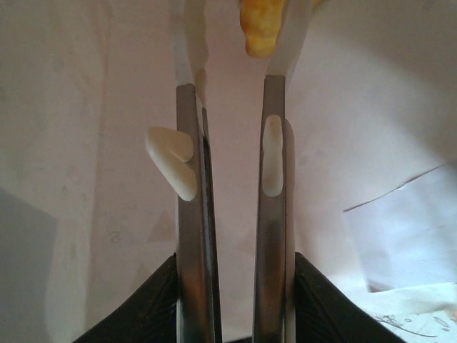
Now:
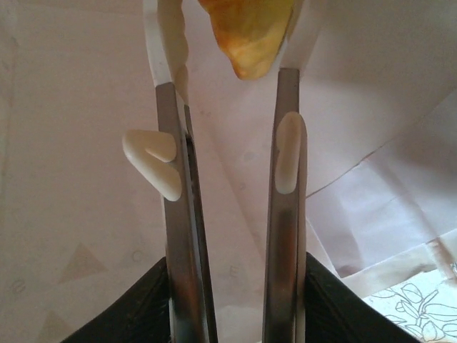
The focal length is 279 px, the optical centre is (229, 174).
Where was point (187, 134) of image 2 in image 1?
on the gripper
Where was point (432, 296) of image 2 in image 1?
out of view
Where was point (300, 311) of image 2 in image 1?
on the gripper
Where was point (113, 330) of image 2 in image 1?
on the gripper
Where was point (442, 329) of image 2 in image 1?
out of view
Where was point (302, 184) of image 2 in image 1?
moved
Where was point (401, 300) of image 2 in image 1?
out of view
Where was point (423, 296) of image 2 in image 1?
out of view
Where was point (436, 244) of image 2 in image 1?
out of view
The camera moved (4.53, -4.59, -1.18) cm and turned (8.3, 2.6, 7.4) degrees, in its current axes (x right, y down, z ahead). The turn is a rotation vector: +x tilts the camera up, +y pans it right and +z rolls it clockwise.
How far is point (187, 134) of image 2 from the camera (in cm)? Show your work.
Match in image 1: it moves with the camera, so can't triangulate
Estimated depth ≈ 8.5 cm
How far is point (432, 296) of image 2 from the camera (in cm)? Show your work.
Match in image 1: out of view, so can't triangulate
Estimated depth ≈ 12.4 cm
